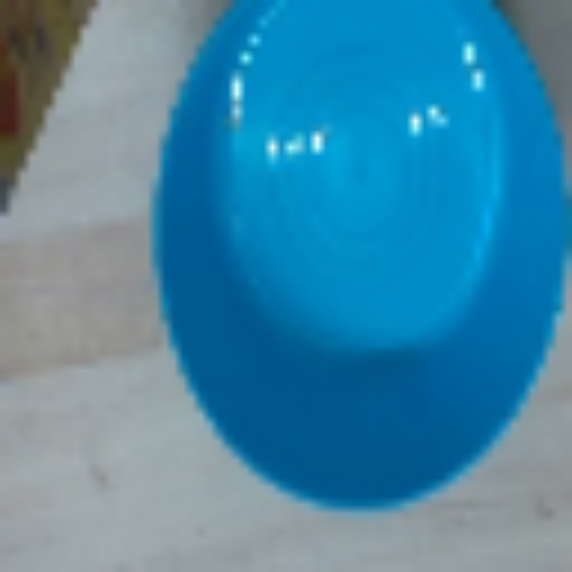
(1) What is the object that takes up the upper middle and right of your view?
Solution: A blue bowl
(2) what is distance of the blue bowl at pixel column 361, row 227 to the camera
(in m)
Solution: In this image, the depth of the blue bowl at pixel column 361, row 227 is roughly 0.427 m.
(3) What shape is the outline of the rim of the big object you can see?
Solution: Rounded, like an oval
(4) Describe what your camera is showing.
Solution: A shiny, empty blue bowl sits on a pale wood-look surface, with part of something multicoloured in the top left corner.
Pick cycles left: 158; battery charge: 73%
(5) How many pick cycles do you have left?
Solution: I have 158 pick cycles left.
